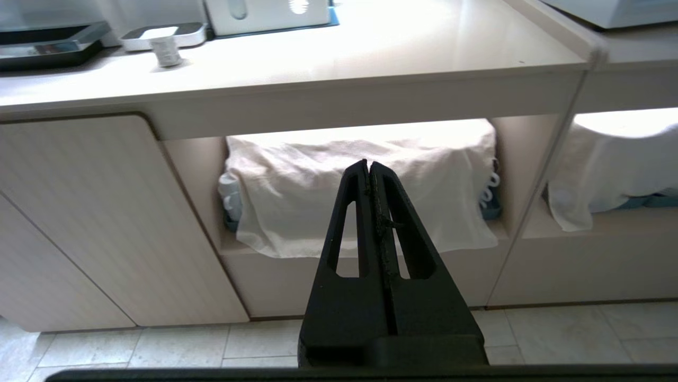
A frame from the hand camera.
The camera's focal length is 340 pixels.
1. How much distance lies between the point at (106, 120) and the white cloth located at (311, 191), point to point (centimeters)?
47.9cm or so.
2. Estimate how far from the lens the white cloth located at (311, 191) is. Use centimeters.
About 92.8cm from the camera.
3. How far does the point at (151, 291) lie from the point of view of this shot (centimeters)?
104.4cm.
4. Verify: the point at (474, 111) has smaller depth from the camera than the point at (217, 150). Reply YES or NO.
YES
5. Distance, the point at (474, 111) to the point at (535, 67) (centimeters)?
About 11.9cm, straight-line.
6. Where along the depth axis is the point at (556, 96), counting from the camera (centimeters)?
Roughly 63.3cm from the viewpoint.
